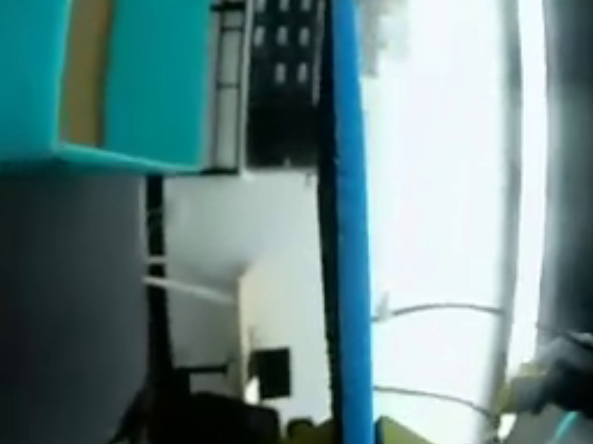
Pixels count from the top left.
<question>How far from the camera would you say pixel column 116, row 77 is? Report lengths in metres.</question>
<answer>roughly 0.63 metres</answer>
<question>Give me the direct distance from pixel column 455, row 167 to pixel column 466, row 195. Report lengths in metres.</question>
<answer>roughly 0.20 metres</answer>
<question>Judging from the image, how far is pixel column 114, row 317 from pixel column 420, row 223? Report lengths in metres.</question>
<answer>roughly 2.64 metres</answer>
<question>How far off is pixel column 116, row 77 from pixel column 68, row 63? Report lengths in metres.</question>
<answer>roughly 0.11 metres</answer>
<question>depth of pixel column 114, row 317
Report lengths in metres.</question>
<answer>roughly 0.71 metres</answer>
